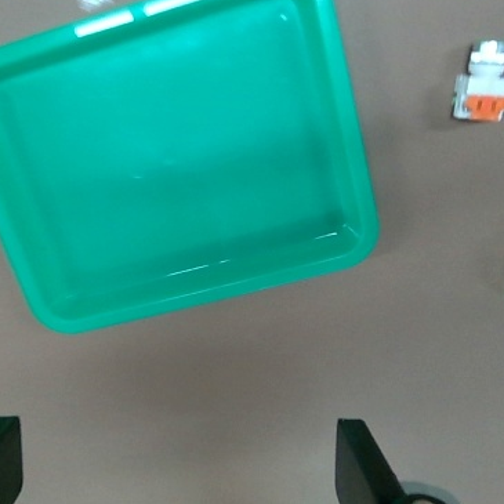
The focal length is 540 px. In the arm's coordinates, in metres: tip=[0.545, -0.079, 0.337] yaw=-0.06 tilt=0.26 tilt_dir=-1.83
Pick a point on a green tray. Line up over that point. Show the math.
Green tray: at (162, 147)
Spot straight below the gripper: (220, 173)
Offset right in the image ≈ -0.051 m
Offset up in the image ≈ 0.024 m
Image right, in the arm's axes = (cos(yaw), sin(yaw)) = (cos(-0.06), sin(-0.06)) = (0.998, -0.060)
Image up, in the arm's axes = (-sin(yaw), cos(yaw)) = (0.060, 0.998)
Move = offset right × image right + offset up × image up = -0.051 × (0.998, -0.060) + 0.024 × (0.060, 0.998) = (-0.049, 0.027) m
Target = tip + move = (0.545, -0.079) + (-0.049, 0.027) = (0.496, -0.052) m
Length of the move = √((-0.049)² + 0.027²) = 0.056 m
Lined up before the move (within 0.02 m)? 0.056 ≥ 0.02, so no
